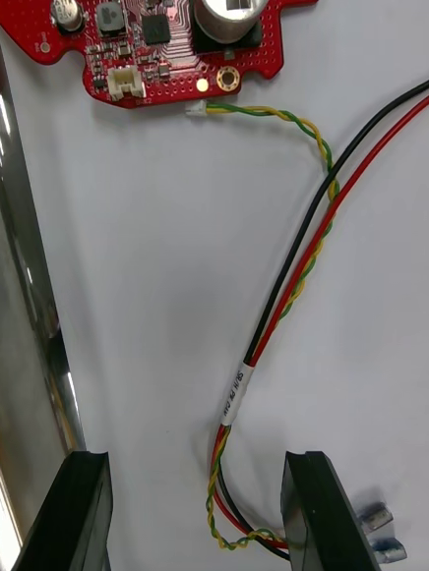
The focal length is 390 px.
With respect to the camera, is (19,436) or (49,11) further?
(19,436)

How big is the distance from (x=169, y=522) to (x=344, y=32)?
16.8 centimetres

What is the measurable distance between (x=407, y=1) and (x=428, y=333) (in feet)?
0.302

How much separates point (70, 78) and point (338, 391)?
12.5 cm

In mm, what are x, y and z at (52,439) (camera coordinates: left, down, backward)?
(52, 50, -124)

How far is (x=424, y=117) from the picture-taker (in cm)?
10.5

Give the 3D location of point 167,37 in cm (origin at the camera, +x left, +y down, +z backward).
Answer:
(1.1, -6.1, -9.2)

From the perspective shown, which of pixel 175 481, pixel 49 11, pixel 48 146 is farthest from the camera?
pixel 175 481

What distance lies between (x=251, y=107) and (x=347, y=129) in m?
0.027

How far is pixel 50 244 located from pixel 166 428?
7.3cm

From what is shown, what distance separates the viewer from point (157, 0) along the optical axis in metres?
0.090

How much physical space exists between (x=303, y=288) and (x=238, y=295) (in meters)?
0.020

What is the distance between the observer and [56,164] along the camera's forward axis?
0.110m

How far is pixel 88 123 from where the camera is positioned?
107mm

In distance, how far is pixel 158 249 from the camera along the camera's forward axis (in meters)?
0.117

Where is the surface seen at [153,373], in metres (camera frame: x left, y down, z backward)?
(0.020, 0.029, -0.128)

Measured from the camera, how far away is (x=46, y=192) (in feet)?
0.369

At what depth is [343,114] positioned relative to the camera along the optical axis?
4.13 inches

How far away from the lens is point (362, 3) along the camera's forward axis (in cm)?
9.7

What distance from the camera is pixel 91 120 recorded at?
0.107 metres

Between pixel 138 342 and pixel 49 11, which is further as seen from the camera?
pixel 138 342

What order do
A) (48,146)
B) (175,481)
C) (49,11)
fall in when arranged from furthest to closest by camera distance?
(175,481), (48,146), (49,11)

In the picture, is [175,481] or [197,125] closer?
[197,125]
